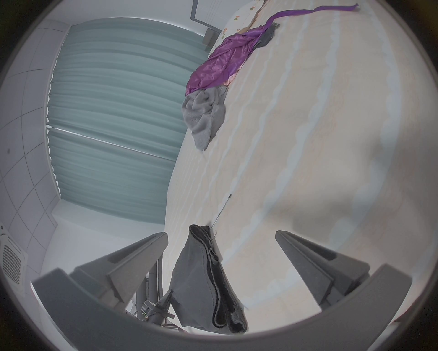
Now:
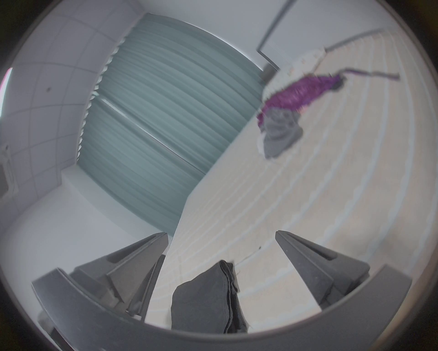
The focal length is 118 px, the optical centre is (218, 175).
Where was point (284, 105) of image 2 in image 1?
[203, 84]
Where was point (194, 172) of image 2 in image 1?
[166, 162]
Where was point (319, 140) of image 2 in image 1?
[234, 127]
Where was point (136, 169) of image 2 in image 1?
[114, 179]
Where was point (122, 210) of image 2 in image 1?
[119, 220]
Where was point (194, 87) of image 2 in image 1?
[136, 79]
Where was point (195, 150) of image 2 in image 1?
[160, 141]
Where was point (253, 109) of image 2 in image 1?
hidden
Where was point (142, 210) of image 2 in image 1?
[135, 213]
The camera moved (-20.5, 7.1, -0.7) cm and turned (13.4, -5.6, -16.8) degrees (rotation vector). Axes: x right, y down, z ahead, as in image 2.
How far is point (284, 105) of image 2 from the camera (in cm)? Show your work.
In image 1: (203, 84)
Lens distortion: too large to triangulate
Estimated depth ≈ 41.1 cm
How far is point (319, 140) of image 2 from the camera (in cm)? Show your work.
In image 1: (234, 127)
Lens distortion: too large to triangulate
Estimated depth ≈ 26.5 cm
